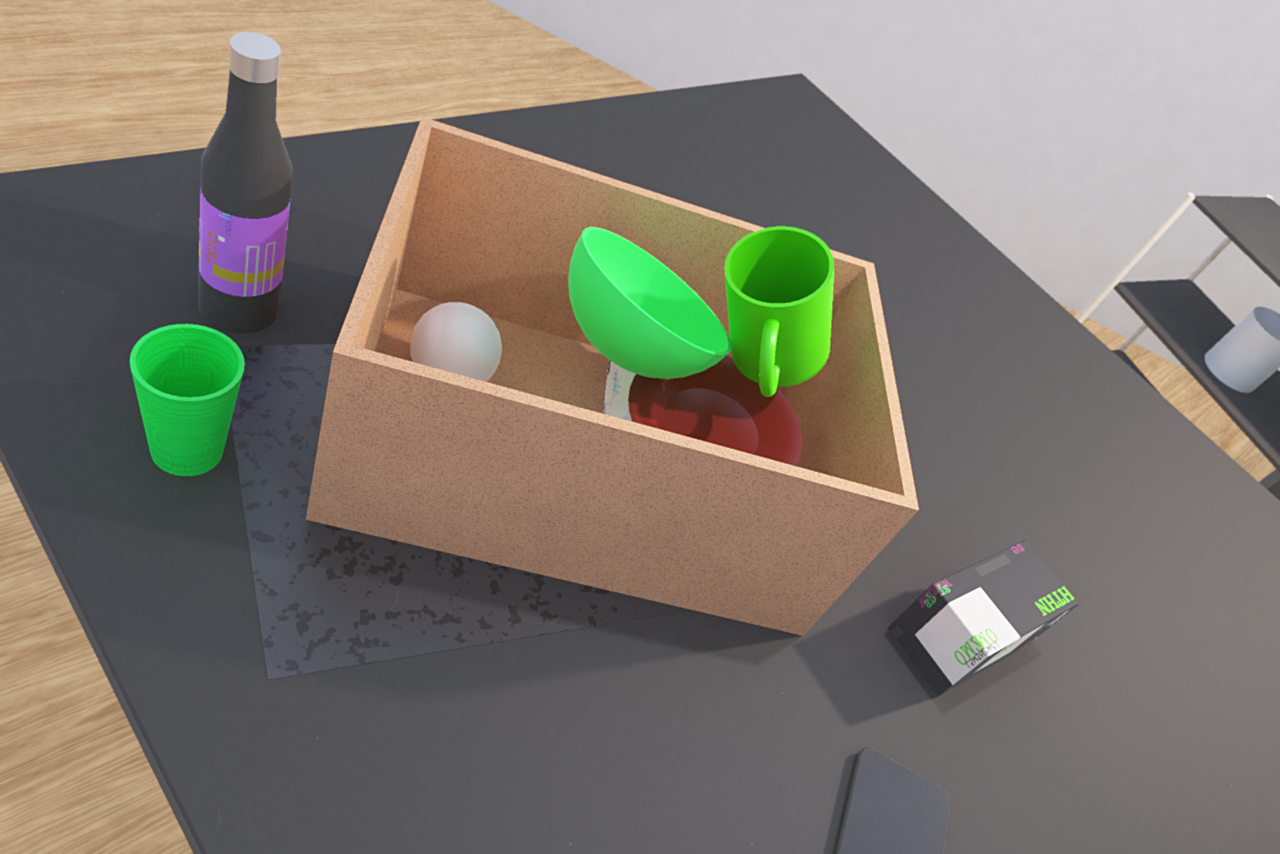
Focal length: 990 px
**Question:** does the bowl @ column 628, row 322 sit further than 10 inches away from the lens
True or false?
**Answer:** true

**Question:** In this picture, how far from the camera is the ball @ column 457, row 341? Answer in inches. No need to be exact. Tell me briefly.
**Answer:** About 30 inches.

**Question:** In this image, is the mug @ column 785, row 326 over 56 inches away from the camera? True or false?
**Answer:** false

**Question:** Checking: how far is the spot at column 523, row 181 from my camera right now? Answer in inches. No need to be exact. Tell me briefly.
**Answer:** Approximately 30 inches.

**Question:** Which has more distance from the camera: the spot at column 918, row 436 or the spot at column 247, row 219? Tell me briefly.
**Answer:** I think the spot at column 918, row 436.

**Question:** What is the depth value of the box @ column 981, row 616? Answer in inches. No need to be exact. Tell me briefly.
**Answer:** It's about 29 inches away.

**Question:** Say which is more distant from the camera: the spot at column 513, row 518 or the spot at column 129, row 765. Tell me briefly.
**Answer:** The spot at column 129, row 765, by depth.

